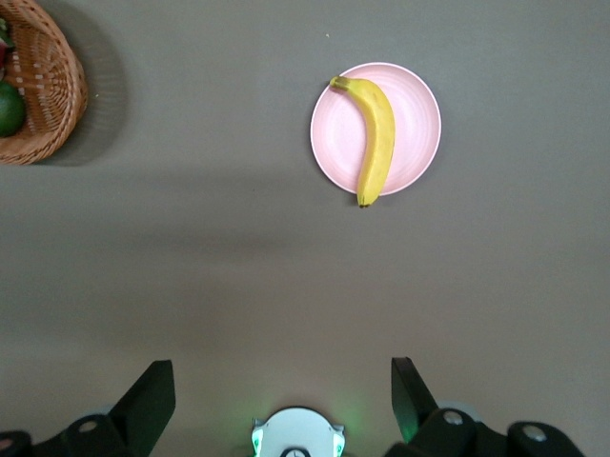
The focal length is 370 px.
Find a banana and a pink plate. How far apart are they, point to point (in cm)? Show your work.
Banana: pixel (379, 138), depth ≈ 54.3 cm
Pink plate: pixel (420, 118), depth ≈ 56.7 cm
Gap in the image plane ≈ 7.8 cm
Depth gap = 56.7 - 54.3 = 2.4 cm
Distance = √(gap in the image plane² + depth gap²) = √(7.8² + 2.4²) = 8.2 cm
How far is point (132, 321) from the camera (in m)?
0.690
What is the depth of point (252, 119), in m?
0.586
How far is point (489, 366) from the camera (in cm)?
68.0
